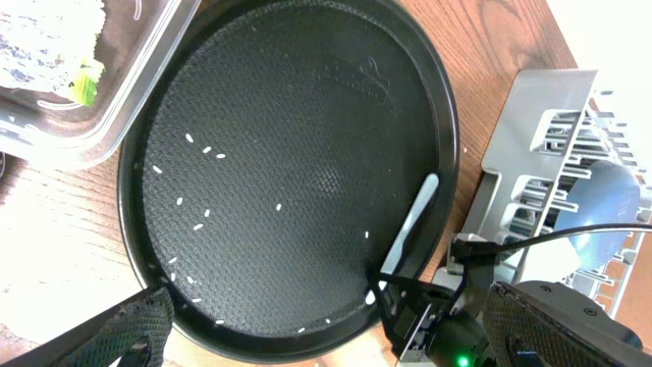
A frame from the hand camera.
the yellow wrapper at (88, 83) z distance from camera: 18.4 cm.
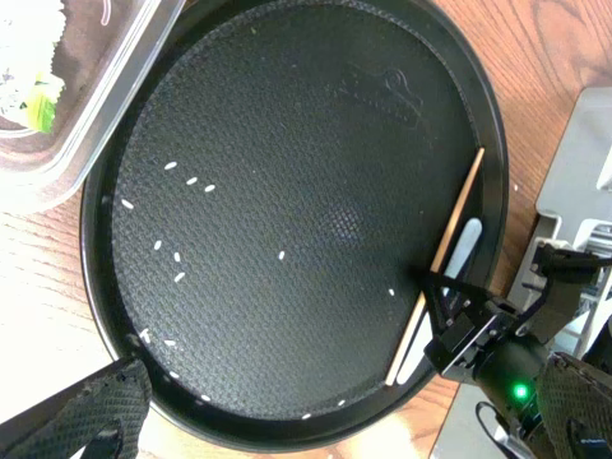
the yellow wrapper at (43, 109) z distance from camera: 19.7 cm.
